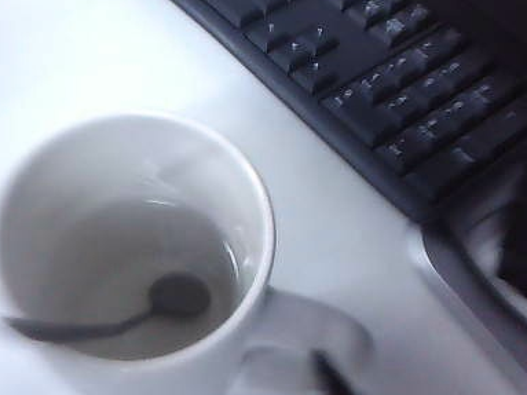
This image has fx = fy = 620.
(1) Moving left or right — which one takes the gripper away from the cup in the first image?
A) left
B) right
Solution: B
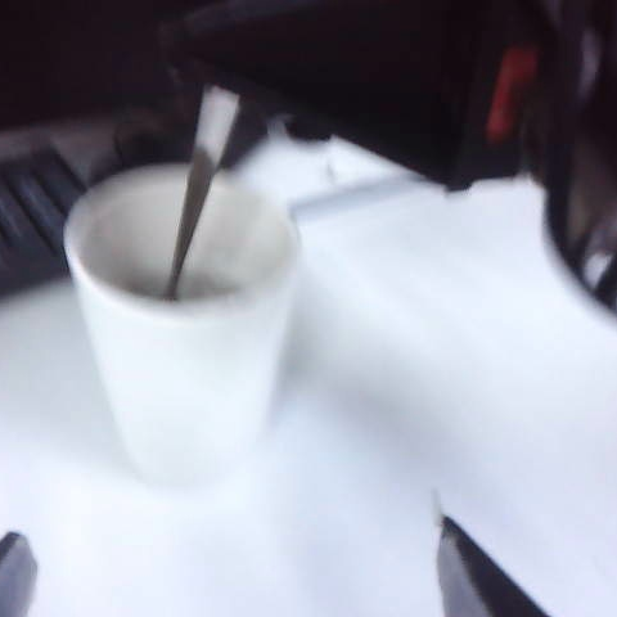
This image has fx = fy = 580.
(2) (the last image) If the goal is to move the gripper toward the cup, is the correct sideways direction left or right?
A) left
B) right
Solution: A
